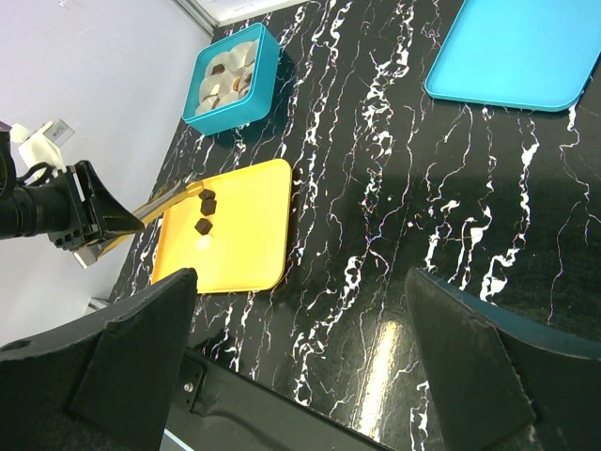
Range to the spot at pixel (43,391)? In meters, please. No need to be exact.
Close to 0.06 meters.
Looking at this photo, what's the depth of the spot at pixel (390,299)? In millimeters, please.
The camera is 454 millimeters from the spot at pixel (390,299).
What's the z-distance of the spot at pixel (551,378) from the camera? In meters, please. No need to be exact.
0.06 meters.
